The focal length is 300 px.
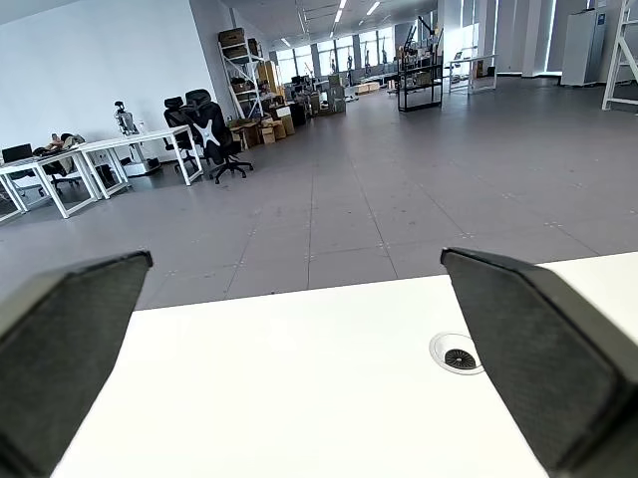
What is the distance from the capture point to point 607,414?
46mm

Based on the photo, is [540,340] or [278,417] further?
[278,417]

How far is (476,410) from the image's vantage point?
30.4 centimetres

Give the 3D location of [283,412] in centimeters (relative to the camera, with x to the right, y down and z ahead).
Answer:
(-3.9, 18.1, 34.2)

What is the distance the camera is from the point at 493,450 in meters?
0.27

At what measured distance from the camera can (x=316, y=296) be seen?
20.43 inches

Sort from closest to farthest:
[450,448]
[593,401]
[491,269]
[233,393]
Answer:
[593,401]
[491,269]
[450,448]
[233,393]

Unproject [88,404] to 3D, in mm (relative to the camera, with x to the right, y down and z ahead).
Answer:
(-54, 35, 70)

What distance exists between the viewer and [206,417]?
35.5 centimetres

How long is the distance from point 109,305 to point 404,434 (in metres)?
0.30

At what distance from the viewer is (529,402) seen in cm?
6.4

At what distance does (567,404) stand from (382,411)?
0.993 feet

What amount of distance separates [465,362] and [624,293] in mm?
253

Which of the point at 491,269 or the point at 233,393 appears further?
the point at 233,393

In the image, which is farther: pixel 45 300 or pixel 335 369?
pixel 335 369

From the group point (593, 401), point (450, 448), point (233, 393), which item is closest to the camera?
point (593, 401)

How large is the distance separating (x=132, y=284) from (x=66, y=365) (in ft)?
0.10

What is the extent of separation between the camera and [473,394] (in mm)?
320

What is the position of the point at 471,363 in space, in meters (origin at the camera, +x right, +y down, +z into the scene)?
(0.178, 0.130, 0.353)

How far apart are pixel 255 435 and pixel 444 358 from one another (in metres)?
0.23

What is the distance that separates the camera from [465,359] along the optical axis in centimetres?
35.9

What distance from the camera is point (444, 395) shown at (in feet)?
1.06

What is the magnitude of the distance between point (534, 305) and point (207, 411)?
0.39m
